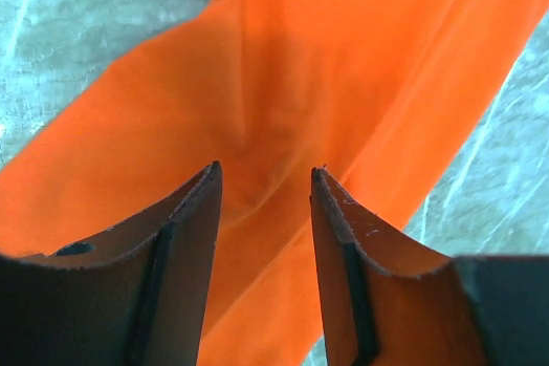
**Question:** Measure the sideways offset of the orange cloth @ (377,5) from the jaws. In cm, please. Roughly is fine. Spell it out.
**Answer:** right by five centimetres

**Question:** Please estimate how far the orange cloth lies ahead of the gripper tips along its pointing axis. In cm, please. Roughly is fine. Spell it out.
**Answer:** ten centimetres

